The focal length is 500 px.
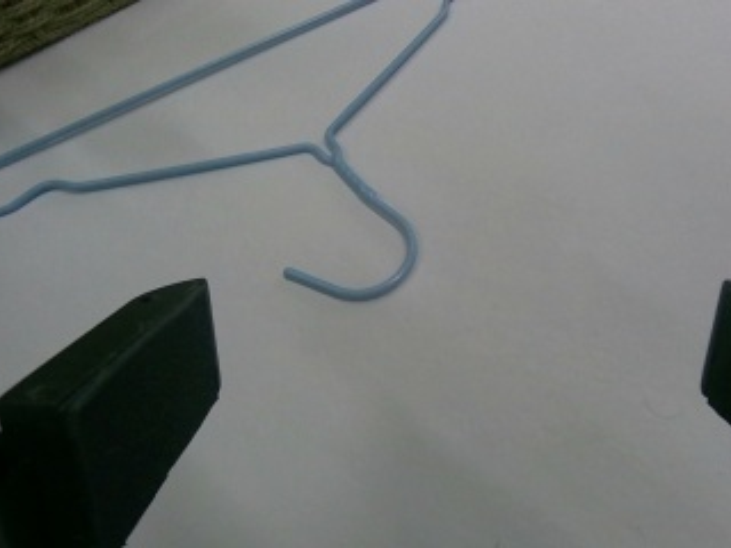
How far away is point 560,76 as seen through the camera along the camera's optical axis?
0.898 ft

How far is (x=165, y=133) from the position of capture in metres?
0.292

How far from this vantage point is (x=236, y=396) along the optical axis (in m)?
0.205

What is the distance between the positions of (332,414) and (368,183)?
0.116m

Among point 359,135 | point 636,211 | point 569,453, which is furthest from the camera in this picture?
point 359,135

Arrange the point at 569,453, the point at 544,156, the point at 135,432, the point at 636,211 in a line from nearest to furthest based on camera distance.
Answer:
1. the point at 135,432
2. the point at 569,453
3. the point at 636,211
4. the point at 544,156

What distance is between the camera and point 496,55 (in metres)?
0.290

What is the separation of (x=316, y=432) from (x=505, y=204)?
5.27 inches

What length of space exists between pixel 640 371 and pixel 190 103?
0.278 meters

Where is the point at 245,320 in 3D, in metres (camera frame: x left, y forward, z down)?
(0.051, 0.222, 0.020)

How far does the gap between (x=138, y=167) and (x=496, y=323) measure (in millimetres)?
209

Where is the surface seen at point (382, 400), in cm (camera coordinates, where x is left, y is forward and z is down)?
(-0.7, 19.4, 4.9)

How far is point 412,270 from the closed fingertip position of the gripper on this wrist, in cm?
11.1

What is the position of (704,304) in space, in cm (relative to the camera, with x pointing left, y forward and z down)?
(-14.0, 19.2, 1.3)

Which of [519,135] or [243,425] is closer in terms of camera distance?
[243,425]

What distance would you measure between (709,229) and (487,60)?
15.6cm

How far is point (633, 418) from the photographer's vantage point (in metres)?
0.174

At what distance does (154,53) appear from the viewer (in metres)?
0.334

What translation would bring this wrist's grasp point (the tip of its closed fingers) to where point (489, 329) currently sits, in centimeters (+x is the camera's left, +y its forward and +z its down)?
(-3.3, 9.1, 1.7)

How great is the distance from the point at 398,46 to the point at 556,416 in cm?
23.8

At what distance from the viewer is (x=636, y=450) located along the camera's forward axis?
0.169 meters

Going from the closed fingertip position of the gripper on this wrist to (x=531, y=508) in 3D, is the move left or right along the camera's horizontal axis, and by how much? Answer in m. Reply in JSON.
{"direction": "right", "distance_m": 0.038}

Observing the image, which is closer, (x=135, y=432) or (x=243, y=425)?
(x=135, y=432)

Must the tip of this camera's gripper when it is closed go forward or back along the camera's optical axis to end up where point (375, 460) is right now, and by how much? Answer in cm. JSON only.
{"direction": "forward", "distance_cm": 7.2}

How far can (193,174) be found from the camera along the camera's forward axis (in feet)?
0.896

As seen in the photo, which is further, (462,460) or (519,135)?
(519,135)

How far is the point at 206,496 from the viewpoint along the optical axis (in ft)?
0.610
